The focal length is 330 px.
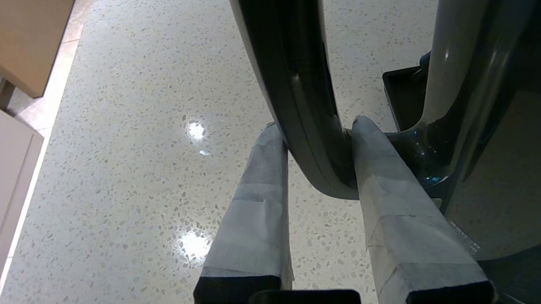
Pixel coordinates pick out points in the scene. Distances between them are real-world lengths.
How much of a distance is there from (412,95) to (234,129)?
15.4cm

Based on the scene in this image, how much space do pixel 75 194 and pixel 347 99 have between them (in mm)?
257

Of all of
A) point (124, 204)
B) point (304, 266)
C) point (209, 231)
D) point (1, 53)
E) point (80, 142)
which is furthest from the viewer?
point (1, 53)

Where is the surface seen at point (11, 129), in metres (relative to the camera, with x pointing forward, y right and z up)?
(1.444, -1.076, 0.094)

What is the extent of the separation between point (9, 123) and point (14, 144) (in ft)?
0.30

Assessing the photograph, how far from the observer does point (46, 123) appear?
64.62 inches

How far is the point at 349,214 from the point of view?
243mm

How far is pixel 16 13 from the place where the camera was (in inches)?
68.06

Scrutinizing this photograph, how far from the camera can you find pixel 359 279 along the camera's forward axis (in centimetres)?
22.1

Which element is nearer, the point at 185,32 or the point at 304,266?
the point at 304,266

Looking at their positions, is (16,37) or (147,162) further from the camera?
(16,37)

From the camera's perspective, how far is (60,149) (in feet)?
1.12

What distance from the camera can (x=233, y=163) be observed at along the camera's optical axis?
0.29 metres

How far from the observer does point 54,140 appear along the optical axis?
1.144 ft

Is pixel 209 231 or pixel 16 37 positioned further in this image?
pixel 16 37

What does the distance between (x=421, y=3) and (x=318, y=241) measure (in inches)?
10.02

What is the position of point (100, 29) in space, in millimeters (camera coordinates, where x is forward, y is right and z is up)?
(427, -212, 153)

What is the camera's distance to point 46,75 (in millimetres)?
1821

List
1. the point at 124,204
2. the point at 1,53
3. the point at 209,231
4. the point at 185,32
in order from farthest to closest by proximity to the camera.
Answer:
the point at 1,53
the point at 185,32
the point at 124,204
the point at 209,231

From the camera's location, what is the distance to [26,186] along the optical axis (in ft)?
4.73

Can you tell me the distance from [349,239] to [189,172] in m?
0.14

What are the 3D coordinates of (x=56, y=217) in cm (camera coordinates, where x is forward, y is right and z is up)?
(30.2, -18.6, -5.7)

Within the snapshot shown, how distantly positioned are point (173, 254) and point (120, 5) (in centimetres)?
34.8
